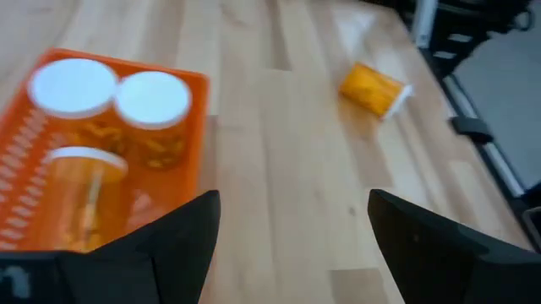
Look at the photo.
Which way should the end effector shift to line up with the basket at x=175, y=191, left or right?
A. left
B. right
A
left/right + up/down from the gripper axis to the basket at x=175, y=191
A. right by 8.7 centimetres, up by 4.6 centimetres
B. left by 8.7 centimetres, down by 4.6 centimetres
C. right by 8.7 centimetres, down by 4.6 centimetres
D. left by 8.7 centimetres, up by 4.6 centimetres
B
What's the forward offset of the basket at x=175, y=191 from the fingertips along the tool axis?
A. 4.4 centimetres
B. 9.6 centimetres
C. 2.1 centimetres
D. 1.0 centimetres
B
